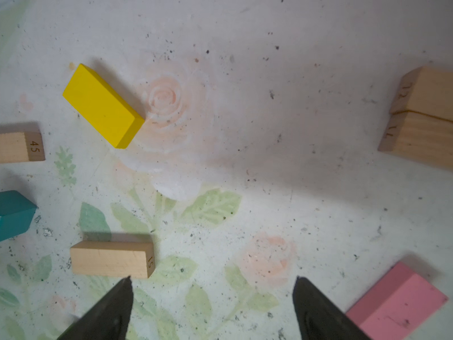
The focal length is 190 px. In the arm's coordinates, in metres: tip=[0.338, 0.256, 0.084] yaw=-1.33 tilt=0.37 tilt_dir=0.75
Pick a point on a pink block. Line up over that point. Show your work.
Pink block: pixel (402, 300)
Going straight down, the gripper lands at: (226, 230)
Gap right in the picture ~ 0.128 m
Gap up in the picture ~ -0.036 m
Picture right, in the arm's axes = (cos(yaw), sin(yaw)) = (cos(-1.33), sin(-1.33)) = (0.238, -0.971)
Picture up, in the arm's axes = (-sin(yaw), cos(yaw)) = (0.971, 0.238)
Move = gap right * picture right + gap up * picture up = 0.128 * (0.238, -0.971) + (-0.036) * (0.971, 0.238) = (-0.004, -0.133) m
Target = tip + move = (0.338, 0.256) + (-0.004, -0.133) = (0.334, 0.123) m
Distance to move = sqrt((-0.004)**2 + (-0.133)**2) = 0.133 m
Lined up before the move (within 0.02 m)? 0.133 >= 0.02, so no
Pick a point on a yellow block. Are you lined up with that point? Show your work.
Yellow block: pixel (89, 93)
Going straight down, the gripper lands at: (226, 230)
Gap right in the picture ~ -0.108 m
Gap up in the picture ~ 0.105 m
Picture right, in the arm's axes = (cos(yaw), sin(yaw)) = (cos(-1.33), sin(-1.33)) = (0.238, -0.971)
Picture up, in the arm's axes = (-sin(yaw), cos(yaw)) = (0.971, 0.238)
Move = gap right * picture right + gap up * picture up = -0.108 * (0.238, -0.971) + 0.105 * (0.971, 0.238) = (0.076, 0.130) m
Target = tip + move = (0.338, 0.256) + (0.076, 0.130) = (0.414, 0.386) m
Distance to move = sqrt(0.076**2 + 0.130**2) = 0.151 m
Lined up (within 0.02 m)? 0.151 >= 0.02, so no
